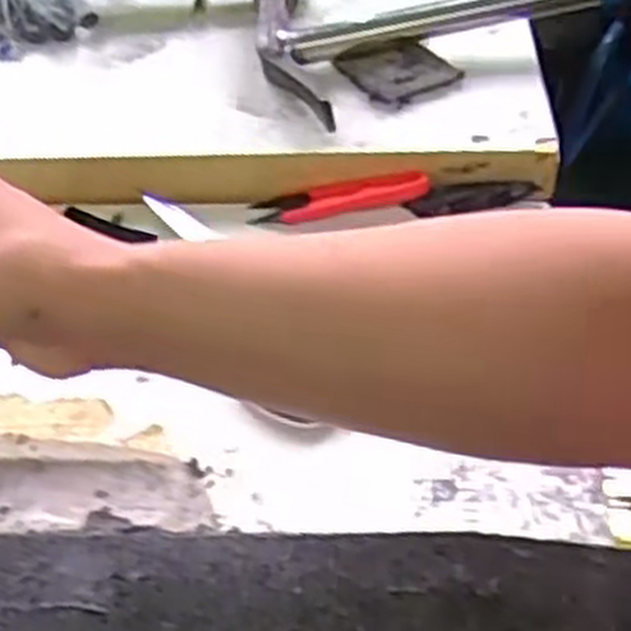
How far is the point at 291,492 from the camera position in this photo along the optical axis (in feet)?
1.476

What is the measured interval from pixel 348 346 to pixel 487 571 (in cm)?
11.4

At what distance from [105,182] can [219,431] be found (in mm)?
190

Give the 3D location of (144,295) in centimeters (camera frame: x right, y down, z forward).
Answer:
(-6.2, -0.7, 36.1)

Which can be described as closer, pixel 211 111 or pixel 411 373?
pixel 411 373

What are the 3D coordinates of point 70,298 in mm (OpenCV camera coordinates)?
(-90, -6, 362)

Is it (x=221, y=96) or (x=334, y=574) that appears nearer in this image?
(x=334, y=574)

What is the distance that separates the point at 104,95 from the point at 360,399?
0.361 m

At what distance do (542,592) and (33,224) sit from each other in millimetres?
240

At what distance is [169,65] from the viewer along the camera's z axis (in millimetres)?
639

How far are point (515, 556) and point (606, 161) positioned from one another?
141.1 centimetres

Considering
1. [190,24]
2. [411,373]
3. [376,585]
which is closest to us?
[411,373]

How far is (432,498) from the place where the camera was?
1.455 ft

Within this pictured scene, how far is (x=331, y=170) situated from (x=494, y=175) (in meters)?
0.093

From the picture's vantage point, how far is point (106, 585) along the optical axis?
40.0cm

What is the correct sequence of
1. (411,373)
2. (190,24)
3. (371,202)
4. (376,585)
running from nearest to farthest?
(411,373) → (376,585) → (371,202) → (190,24)

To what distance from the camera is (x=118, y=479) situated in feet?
1.505

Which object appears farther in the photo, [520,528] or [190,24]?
[190,24]

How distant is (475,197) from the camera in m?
0.569

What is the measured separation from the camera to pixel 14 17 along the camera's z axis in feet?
2.172

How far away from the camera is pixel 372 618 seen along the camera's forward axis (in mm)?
388

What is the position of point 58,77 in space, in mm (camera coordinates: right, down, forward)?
(-173, -160, 655)

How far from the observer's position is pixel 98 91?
2.117ft
